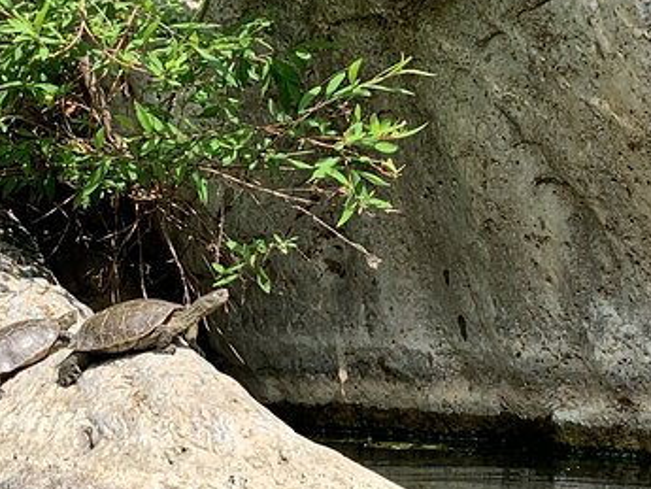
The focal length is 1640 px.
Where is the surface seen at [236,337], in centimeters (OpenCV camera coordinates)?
(-46, 48, 859)

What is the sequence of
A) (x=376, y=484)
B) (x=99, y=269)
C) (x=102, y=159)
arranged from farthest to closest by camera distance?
1. (x=99, y=269)
2. (x=102, y=159)
3. (x=376, y=484)

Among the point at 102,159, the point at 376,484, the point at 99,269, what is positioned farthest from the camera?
the point at 99,269

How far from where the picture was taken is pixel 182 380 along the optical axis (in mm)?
5995

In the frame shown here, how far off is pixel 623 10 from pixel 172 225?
257cm

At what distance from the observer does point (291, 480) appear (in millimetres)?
5375

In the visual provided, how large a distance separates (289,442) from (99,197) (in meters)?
2.81

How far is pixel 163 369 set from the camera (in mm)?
6124

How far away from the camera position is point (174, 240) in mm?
8493

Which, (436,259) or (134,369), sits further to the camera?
(436,259)

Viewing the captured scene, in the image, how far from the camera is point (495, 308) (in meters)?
7.76

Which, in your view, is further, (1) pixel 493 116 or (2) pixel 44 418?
(1) pixel 493 116

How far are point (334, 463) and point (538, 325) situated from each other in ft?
7.75

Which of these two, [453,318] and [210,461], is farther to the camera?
[453,318]

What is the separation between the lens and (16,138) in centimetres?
786

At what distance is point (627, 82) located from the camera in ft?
23.1

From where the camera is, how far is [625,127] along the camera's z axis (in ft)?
23.4

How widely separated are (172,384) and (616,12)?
2.51 metres

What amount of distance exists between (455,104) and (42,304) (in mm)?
2126

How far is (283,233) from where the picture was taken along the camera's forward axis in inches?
328

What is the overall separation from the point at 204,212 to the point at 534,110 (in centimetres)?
181

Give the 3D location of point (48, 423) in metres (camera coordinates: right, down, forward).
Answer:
(-1.02, 0.66, 6.02)

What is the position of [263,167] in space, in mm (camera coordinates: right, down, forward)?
(-288, -357, 7581)
